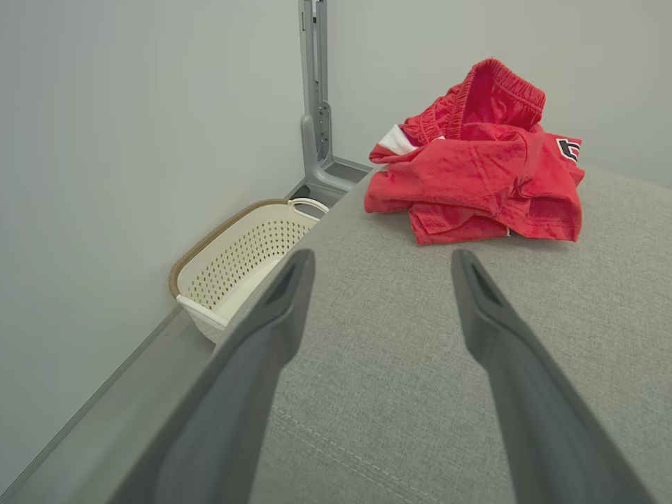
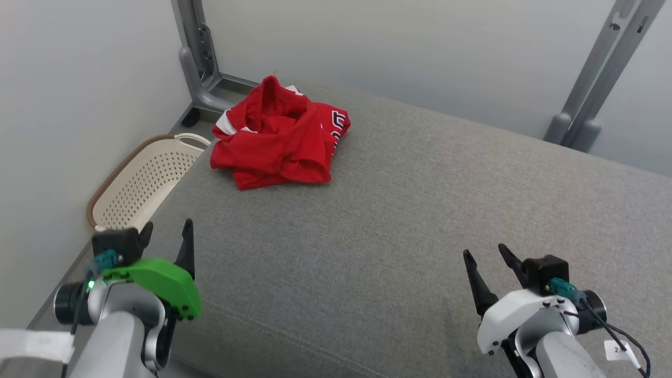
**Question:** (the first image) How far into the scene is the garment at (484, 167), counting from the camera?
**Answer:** The distance from the camera to the garment at (484, 167) is 271 millimetres.

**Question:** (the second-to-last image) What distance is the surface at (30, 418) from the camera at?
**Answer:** The range from the camera to the surface at (30, 418) is 435 millimetres.

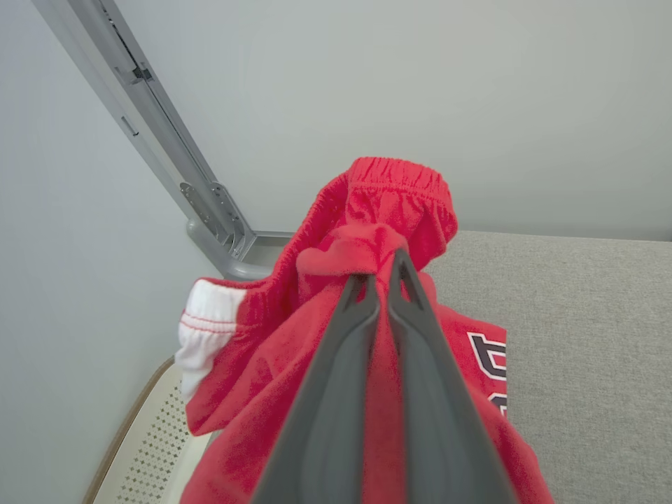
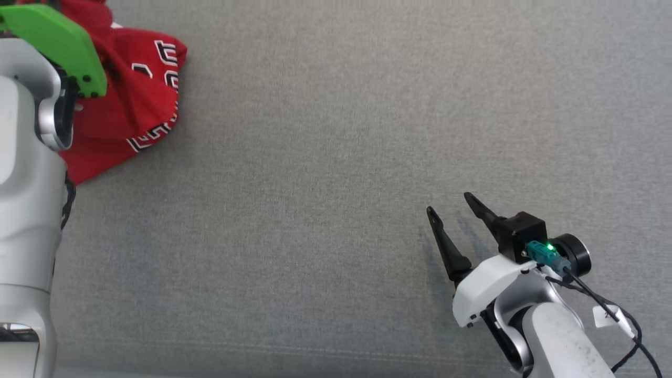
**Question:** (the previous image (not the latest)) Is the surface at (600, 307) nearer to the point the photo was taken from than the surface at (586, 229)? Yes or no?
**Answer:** Yes.

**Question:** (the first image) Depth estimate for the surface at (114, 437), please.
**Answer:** The distance between the lens and the surface at (114, 437) is 540 millimetres.

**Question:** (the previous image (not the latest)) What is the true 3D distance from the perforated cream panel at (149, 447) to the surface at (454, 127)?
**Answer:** The Euclidean distance from the perforated cream panel at (149, 447) to the surface at (454, 127) measures 716 millimetres.

